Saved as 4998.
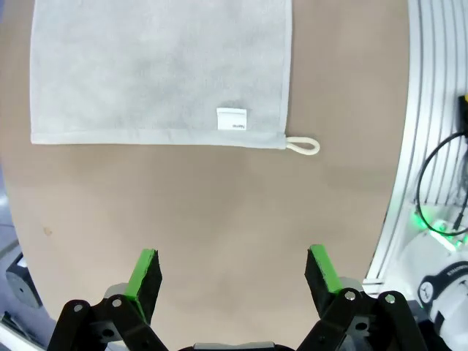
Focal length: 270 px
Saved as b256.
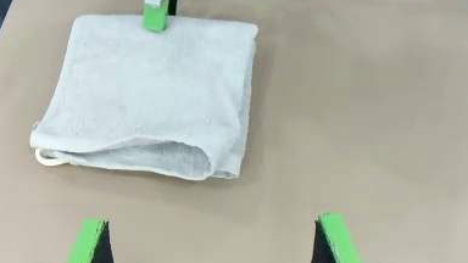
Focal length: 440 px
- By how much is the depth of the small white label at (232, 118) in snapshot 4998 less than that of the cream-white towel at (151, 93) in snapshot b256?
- 15.2 cm
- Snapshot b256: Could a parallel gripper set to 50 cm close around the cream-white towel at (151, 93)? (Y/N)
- Y
